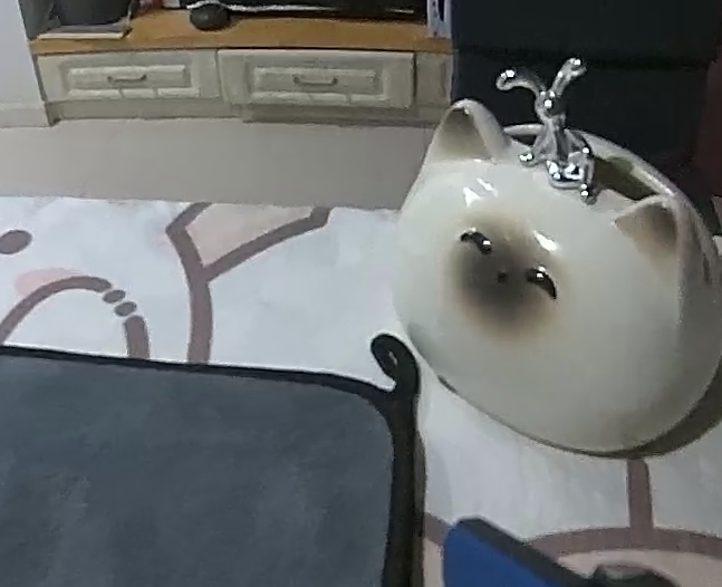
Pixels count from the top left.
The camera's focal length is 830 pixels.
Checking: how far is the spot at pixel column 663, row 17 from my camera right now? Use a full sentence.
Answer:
The spot at pixel column 663, row 17 appears at a camera distance of 101.2 cm.
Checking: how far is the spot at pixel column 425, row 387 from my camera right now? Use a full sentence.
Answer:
The spot at pixel column 425, row 387 appears at a camera distance of 40.7 cm.
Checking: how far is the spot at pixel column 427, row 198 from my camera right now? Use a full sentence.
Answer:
The spot at pixel column 427, row 198 appears at a camera distance of 39.0 cm.
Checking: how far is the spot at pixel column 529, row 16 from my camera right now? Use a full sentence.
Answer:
The spot at pixel column 529, row 16 appears at a camera distance of 102.0 cm.
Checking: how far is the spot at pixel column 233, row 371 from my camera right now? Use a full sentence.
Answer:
The spot at pixel column 233, row 371 appears at a camera distance of 40.2 cm.
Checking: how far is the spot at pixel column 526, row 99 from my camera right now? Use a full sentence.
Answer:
The spot at pixel column 526, row 99 appears at a camera distance of 109.5 cm.
